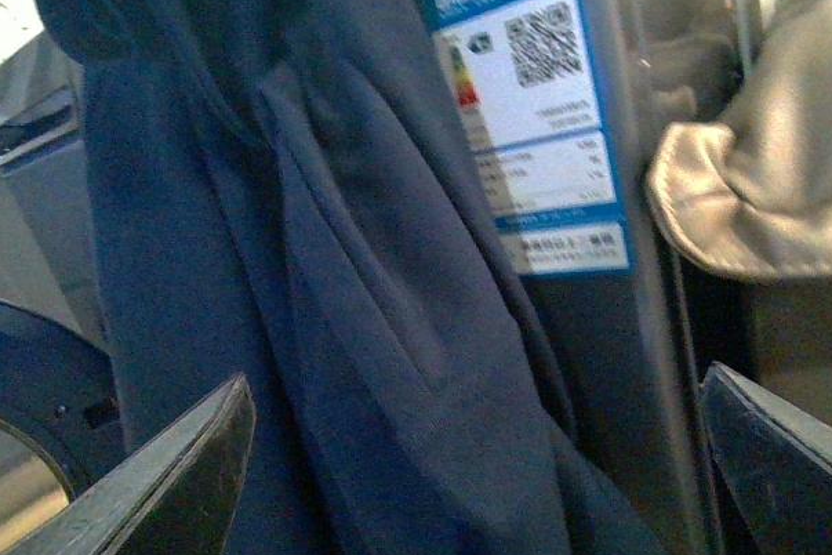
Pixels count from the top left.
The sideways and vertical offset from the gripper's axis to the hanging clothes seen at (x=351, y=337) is 2.7cm to the left and 2.8cm down.
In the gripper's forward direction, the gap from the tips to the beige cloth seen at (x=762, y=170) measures 11.3cm.
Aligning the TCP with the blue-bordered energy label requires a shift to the right.
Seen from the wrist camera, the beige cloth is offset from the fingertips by 11.7cm to the right.
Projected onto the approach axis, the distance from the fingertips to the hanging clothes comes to 4.9cm.
